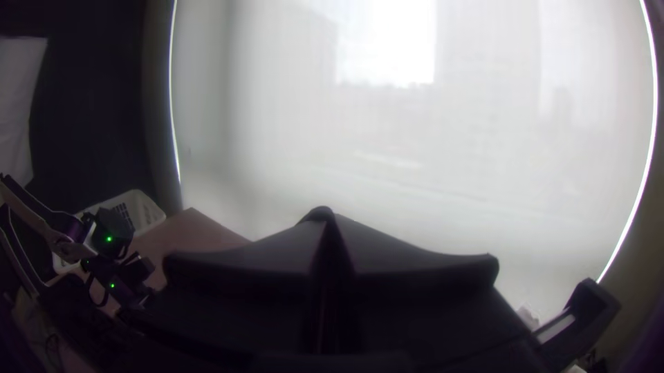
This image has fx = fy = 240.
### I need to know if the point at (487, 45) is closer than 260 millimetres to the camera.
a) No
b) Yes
a

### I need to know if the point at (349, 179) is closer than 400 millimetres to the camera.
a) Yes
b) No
b

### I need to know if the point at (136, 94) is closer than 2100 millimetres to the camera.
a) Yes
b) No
a

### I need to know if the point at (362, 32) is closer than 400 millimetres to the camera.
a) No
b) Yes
a

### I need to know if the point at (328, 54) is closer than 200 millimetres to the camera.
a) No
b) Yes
a

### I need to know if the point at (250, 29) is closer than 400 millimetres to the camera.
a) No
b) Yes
a

